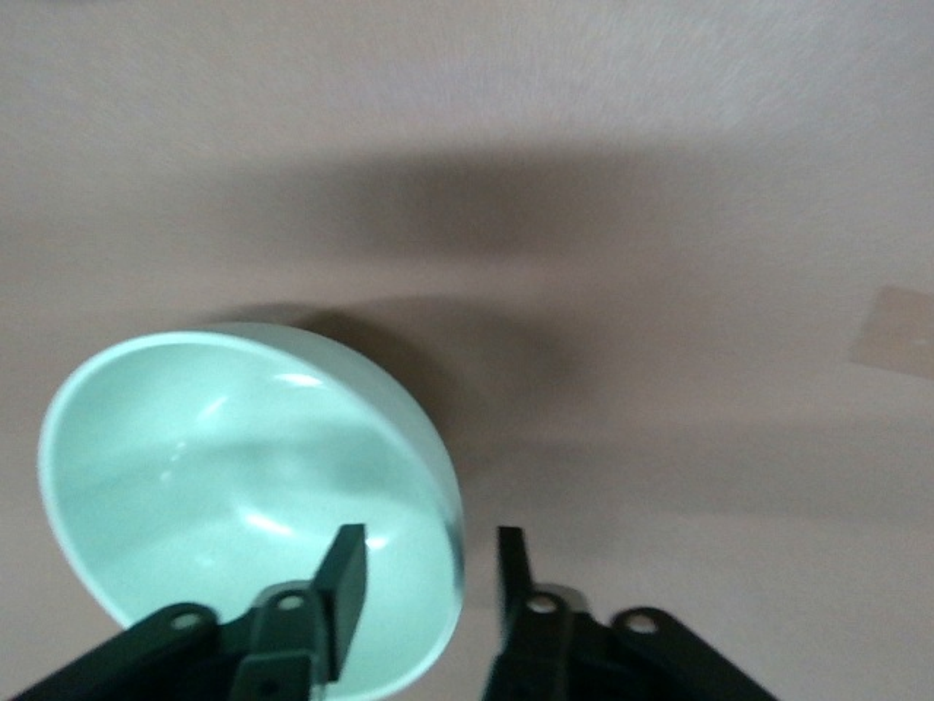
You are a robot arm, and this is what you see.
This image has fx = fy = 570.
Estimate the straight-line distance from the gripper tips to the pale green bowl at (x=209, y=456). I need it in cm. Reply in plain English.
Straight-line range from the fingertips to the pale green bowl: 10.4 cm.
